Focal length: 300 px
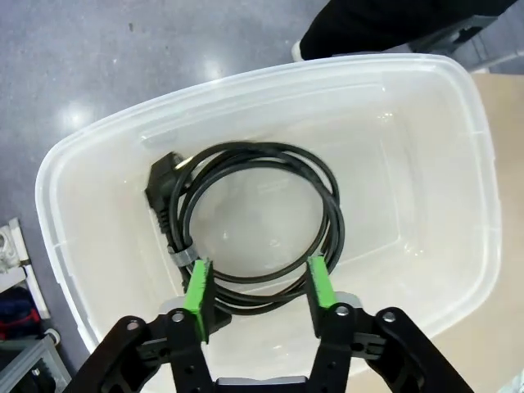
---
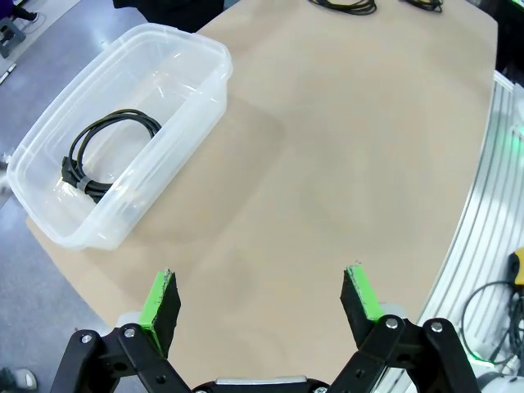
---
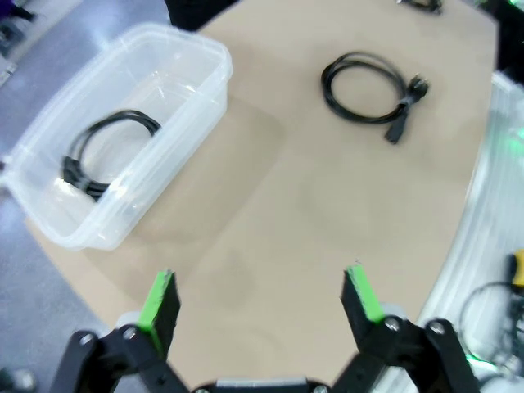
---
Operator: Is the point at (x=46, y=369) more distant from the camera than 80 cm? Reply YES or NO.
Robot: YES
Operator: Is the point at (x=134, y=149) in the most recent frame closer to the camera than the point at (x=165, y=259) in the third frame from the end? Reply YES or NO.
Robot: NO
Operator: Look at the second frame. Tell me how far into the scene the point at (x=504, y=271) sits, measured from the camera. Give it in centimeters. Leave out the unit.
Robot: 48.5
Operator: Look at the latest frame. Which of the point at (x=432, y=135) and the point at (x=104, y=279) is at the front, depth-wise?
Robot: point at (x=104, y=279)
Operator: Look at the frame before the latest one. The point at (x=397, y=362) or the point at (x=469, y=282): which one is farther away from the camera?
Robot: point at (x=469, y=282)
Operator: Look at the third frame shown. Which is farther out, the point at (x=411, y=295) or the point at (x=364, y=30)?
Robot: point at (x=364, y=30)
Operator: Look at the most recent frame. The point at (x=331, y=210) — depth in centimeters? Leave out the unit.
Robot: 39.7
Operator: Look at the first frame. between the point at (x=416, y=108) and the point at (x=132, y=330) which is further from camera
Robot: point at (x=416, y=108)
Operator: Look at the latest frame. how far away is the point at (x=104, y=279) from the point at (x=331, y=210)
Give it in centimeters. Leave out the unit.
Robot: 33.4
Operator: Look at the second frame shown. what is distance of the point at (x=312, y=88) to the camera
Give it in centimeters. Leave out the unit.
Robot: 47.1
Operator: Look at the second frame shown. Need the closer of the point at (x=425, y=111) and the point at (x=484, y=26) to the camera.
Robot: point at (x=425, y=111)
